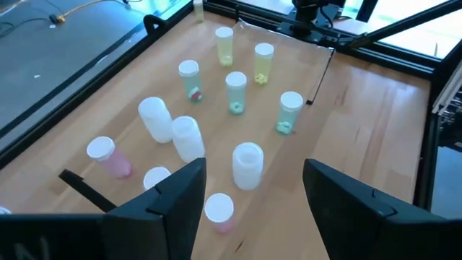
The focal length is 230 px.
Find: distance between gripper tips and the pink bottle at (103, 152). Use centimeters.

19.8 cm.

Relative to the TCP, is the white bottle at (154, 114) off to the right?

No.

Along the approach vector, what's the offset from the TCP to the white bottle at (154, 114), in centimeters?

16.7 cm.

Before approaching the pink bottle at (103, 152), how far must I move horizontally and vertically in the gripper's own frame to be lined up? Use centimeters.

14.6 cm left, then 4.8 cm down.

